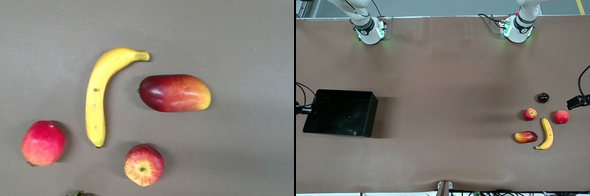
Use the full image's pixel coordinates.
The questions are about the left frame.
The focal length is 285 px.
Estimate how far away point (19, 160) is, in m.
0.559
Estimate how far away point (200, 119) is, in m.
0.519
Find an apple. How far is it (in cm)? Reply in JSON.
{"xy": [143, 165], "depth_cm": 47.8}
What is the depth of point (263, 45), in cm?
49.4
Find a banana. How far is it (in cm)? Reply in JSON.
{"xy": [100, 92], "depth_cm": 49.6}
